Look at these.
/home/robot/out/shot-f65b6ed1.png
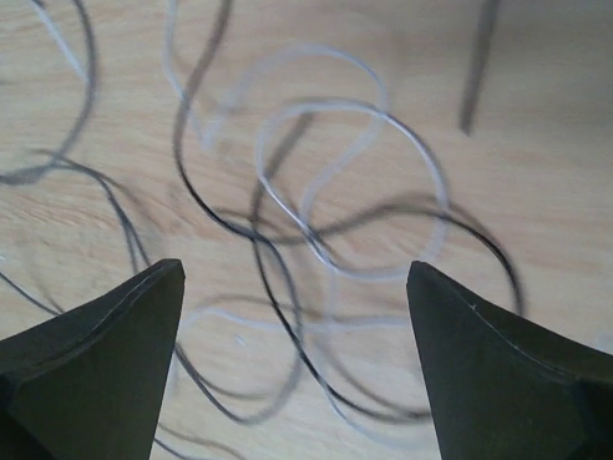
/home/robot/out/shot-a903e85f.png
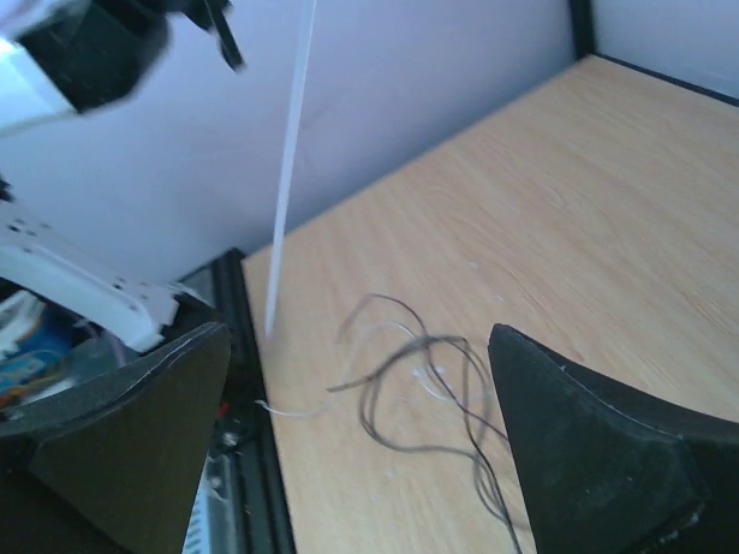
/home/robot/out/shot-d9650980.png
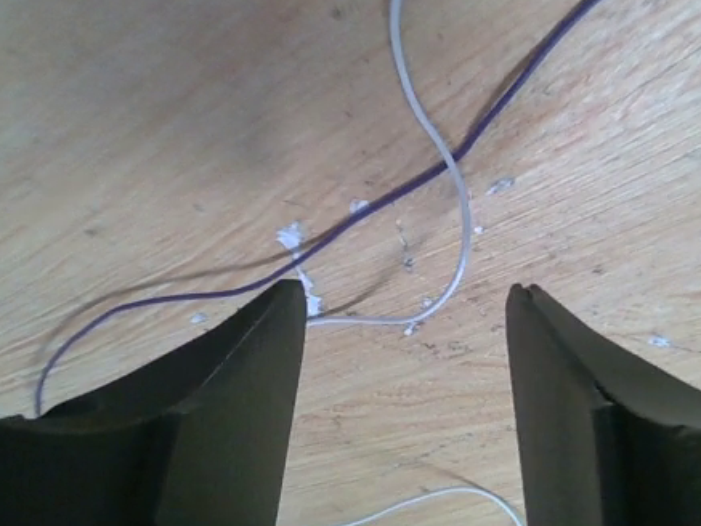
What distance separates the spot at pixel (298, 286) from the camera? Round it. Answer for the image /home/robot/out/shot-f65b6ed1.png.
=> Around 25 centimetres.
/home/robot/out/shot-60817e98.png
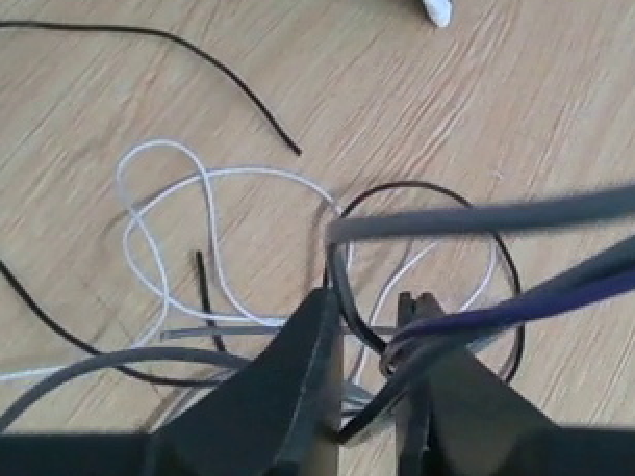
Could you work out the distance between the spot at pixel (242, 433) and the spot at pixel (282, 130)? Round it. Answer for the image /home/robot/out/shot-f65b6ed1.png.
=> Around 17 centimetres.
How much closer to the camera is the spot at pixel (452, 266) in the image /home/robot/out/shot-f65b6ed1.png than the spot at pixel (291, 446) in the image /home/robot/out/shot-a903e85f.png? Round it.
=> 33 centimetres.
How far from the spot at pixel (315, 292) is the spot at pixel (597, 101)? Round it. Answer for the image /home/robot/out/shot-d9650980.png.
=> Around 10 centimetres.
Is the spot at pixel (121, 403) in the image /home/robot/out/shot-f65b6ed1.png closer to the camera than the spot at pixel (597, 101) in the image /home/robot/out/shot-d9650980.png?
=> Yes.
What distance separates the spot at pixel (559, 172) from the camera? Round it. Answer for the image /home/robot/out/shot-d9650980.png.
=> Around 16 centimetres.
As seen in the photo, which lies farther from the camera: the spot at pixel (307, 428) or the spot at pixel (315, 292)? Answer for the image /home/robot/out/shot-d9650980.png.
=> The spot at pixel (307, 428).
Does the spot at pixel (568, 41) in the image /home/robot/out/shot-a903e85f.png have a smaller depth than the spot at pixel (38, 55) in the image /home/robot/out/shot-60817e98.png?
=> No.
